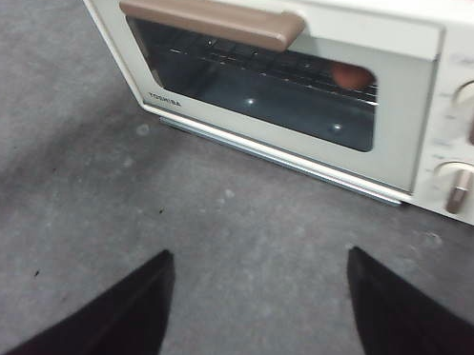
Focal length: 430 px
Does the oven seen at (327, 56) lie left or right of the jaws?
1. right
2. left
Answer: 1
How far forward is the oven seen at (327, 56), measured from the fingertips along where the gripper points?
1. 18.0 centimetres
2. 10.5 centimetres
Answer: 1
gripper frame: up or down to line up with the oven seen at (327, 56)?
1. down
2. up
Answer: 2
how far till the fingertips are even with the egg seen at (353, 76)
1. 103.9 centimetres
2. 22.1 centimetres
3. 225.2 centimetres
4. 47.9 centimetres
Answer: 2
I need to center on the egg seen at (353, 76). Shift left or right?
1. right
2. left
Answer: 1
